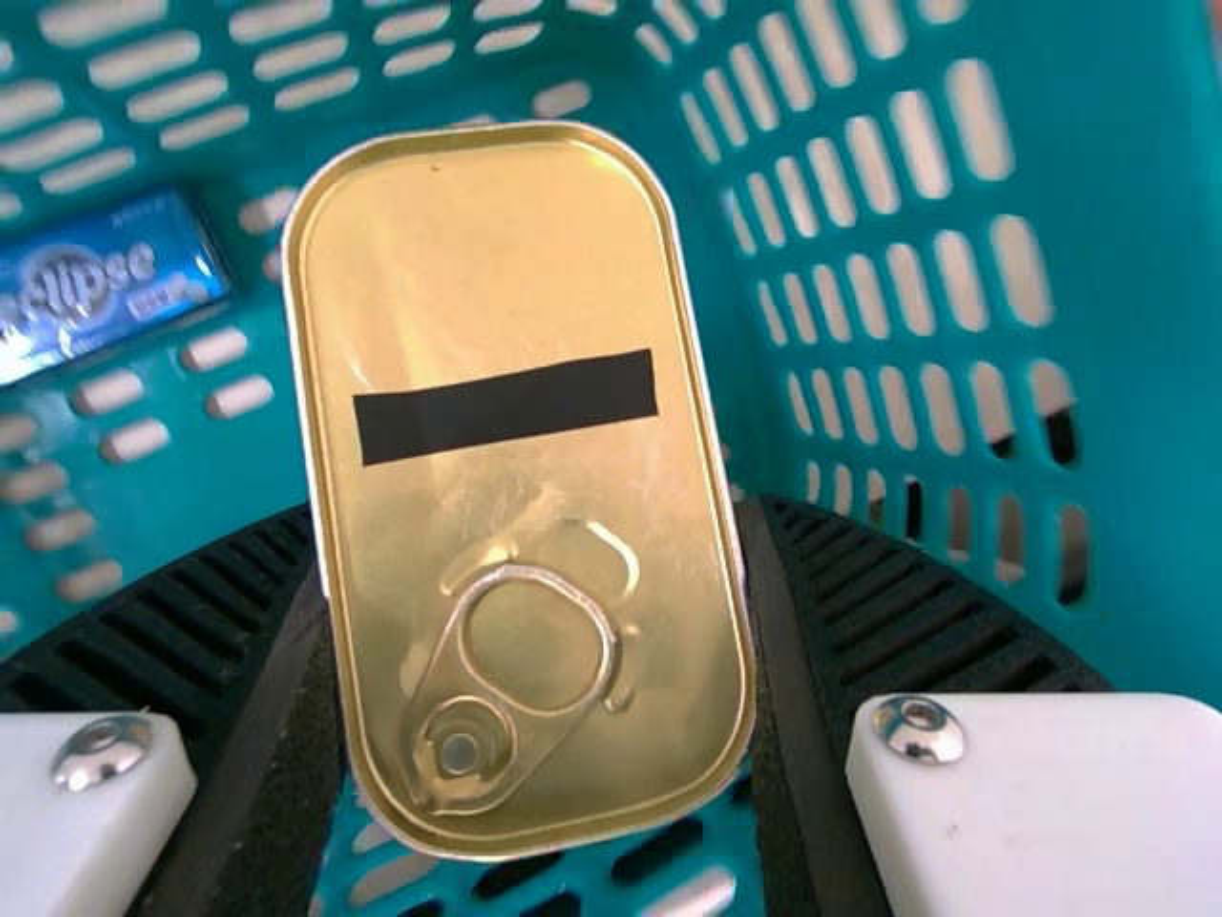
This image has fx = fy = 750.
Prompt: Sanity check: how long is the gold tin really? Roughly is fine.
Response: About 102 mm

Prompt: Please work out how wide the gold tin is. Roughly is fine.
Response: About 58 mm

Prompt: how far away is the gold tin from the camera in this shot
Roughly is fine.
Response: About 106 mm

